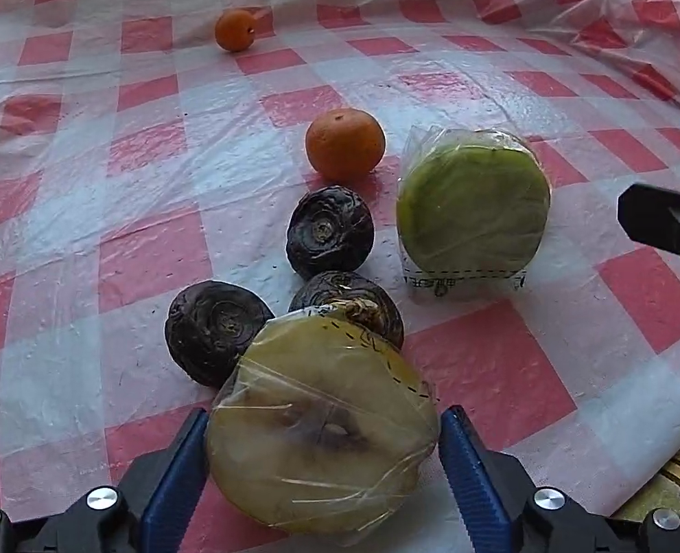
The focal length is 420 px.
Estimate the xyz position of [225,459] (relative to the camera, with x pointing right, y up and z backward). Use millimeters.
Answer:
(-30, -48, -101)

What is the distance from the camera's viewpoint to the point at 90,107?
1.011 ft

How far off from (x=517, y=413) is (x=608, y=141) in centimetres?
25.1

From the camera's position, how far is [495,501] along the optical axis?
0.073m

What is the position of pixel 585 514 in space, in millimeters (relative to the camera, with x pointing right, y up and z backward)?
(49, -45, -63)

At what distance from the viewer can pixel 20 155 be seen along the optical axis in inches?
10.15

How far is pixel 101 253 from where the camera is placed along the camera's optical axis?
0.626 feet

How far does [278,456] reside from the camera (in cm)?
10.3

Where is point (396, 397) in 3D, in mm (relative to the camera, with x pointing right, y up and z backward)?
(16, -33, -112)

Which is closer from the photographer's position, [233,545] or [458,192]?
[233,545]

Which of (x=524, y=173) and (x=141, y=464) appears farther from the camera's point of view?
(x=524, y=173)

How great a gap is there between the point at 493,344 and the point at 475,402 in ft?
0.088

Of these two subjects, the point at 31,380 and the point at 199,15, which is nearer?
the point at 31,380

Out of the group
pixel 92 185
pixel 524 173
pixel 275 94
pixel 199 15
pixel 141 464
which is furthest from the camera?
pixel 199 15

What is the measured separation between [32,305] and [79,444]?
8.6 centimetres

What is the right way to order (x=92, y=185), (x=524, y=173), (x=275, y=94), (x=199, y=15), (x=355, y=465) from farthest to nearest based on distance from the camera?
(x=199, y=15), (x=275, y=94), (x=92, y=185), (x=524, y=173), (x=355, y=465)

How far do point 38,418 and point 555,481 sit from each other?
0.648 ft

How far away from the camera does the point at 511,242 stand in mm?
157

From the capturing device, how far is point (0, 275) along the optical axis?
184 millimetres

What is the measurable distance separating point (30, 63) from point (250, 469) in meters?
0.442

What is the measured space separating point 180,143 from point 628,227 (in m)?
0.252

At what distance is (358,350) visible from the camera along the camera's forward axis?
0.375ft

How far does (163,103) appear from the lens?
0.302 meters
